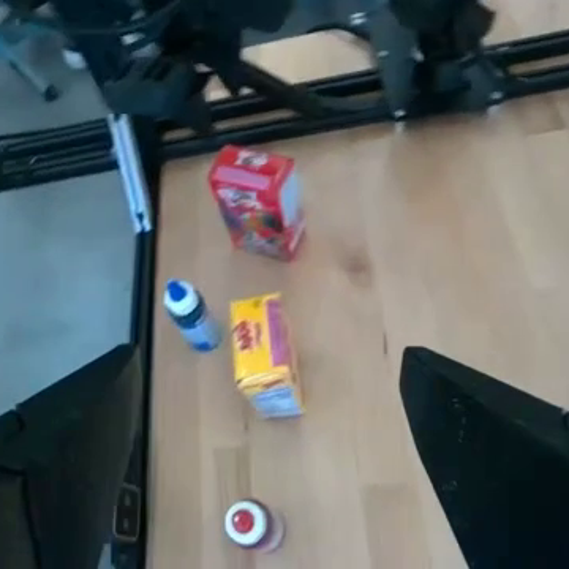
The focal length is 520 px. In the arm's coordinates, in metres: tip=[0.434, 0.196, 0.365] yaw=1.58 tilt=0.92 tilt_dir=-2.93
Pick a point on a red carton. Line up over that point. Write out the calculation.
Red carton: pixel (253, 176)
Spot straight below the gripper: (353, 528)
Offset right in the picture ≈ -0.051 m
Offset up in the picture ≈ 0.280 m
Picture right, in the arm's axes = (cos(yaw), sin(yaw)) = (cos(1.58), sin(1.58)) = (-0.009, 1.000)
Picture up, in the arm's axes = (-sin(yaw), cos(yaw)) = (-1.000, -0.009)
Move = offset right × picture right + offset up × picture up = -0.051 × (-0.009, 1.000) + 0.280 × (-1.000, -0.009) = (-0.280, -0.054) m
Target = tip + move = (0.434, 0.196) + (-0.280, -0.054) = (0.154, 0.142) m
Length of the move = √((-0.280)² + (-0.054)²) = 0.285 m
Already lined up (within 0.02 m)? 0.285 ≥ 0.02, so no
